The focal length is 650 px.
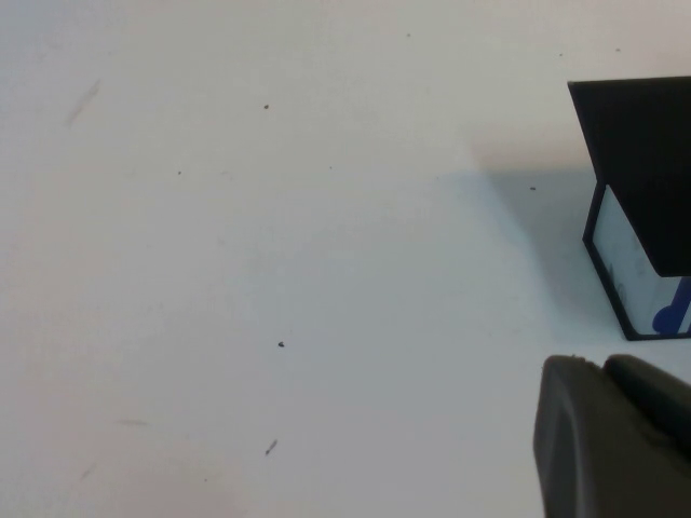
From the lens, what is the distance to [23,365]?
0.334 metres

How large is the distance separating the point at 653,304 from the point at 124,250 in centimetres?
28.7

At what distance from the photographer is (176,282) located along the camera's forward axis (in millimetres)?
368

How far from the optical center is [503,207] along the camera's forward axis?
1.268 ft

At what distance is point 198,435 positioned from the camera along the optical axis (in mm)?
293

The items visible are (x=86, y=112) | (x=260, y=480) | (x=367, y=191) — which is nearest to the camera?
(x=260, y=480)

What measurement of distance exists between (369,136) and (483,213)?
11.3cm

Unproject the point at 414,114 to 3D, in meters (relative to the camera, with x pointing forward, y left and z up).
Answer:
(0.471, -0.052, 0.111)

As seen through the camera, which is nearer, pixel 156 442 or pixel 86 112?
pixel 156 442

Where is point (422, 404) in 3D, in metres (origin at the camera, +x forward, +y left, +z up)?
(0.294, -0.037, -0.062)

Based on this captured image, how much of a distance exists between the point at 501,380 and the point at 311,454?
0.304 ft

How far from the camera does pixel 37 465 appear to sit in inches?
11.40

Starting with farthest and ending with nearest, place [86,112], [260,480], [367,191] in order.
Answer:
[86,112], [367,191], [260,480]

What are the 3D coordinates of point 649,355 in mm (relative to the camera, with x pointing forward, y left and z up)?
(304, -142, -41)

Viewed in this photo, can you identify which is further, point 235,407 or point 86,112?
point 86,112

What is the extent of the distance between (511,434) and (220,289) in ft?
0.561

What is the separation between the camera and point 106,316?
1.159 feet

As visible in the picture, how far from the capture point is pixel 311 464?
277mm

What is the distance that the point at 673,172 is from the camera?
0.299 m

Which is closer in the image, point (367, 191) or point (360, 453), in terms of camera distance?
point (360, 453)

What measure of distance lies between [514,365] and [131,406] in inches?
7.11

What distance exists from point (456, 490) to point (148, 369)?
0.158m

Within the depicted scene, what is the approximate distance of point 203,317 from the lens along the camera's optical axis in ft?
1.133
